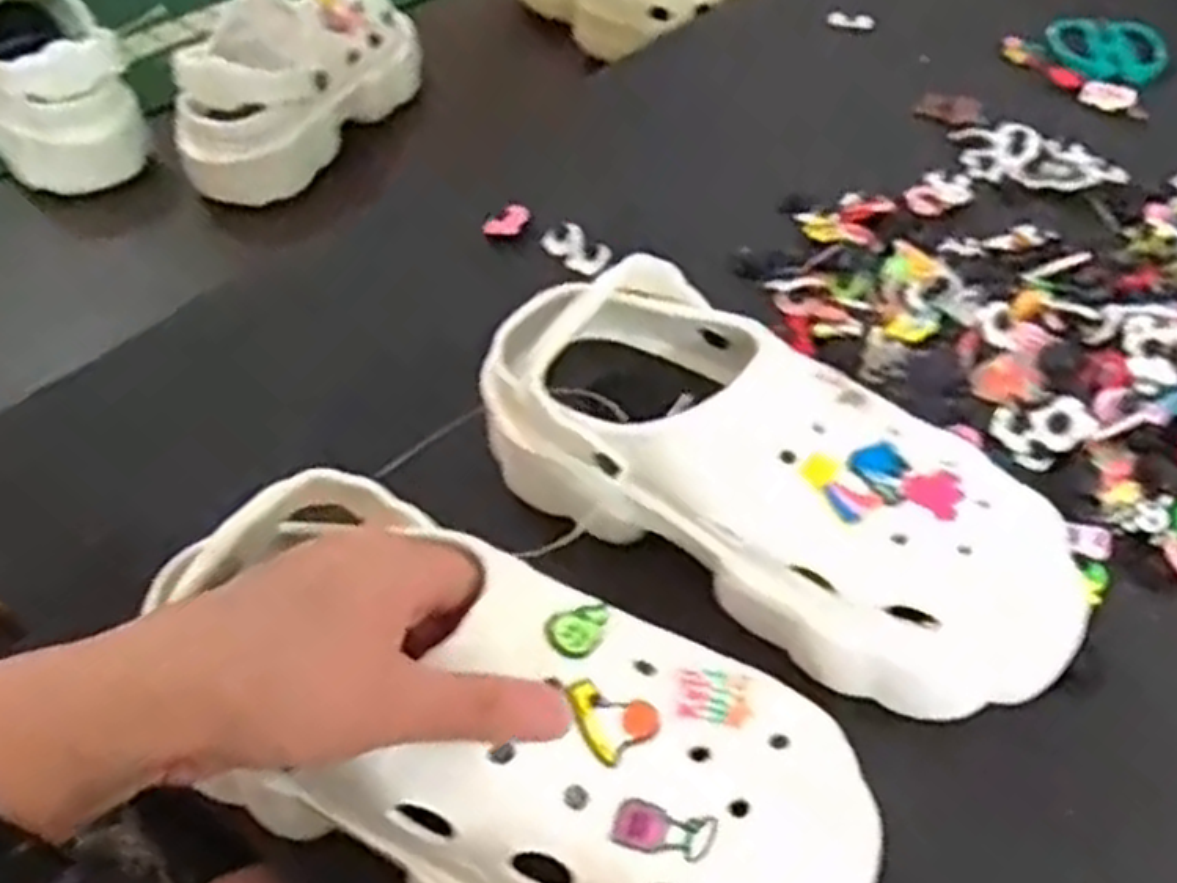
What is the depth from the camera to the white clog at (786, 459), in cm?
46.7
